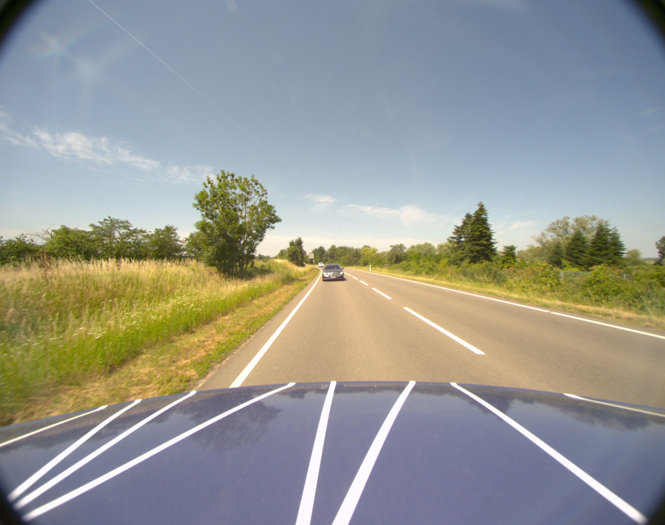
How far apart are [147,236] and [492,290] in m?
37.9

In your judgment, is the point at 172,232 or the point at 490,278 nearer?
the point at 490,278

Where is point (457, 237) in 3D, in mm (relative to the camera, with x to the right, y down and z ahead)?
(35426, -7777, 66691)

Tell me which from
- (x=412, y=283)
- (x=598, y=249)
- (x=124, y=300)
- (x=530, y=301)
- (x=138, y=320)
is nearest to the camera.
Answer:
(x=138, y=320)

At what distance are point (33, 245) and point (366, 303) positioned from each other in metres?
38.0

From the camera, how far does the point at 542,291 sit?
1139cm

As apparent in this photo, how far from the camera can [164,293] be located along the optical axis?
8619mm

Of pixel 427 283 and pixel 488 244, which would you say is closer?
pixel 427 283

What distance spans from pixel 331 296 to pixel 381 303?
10.4 ft

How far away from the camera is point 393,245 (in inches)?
2635

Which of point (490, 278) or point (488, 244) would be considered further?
point (488, 244)

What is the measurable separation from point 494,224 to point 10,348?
47.6m

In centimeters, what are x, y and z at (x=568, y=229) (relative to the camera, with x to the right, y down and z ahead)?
(7330, -1129, 7289)

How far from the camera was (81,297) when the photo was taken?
6.23 meters

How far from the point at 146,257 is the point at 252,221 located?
72.9 feet

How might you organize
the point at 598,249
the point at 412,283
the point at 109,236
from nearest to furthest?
1. the point at 412,283
2. the point at 109,236
3. the point at 598,249

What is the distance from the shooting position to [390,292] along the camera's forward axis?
12.0 meters

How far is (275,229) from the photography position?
21504 mm

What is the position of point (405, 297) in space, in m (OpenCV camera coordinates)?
(3.20, 1.45, 10.44)

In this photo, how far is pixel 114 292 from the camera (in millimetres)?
7007

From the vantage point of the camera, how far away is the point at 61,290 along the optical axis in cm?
604

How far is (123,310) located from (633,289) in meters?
16.3

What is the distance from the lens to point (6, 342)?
4.09 m
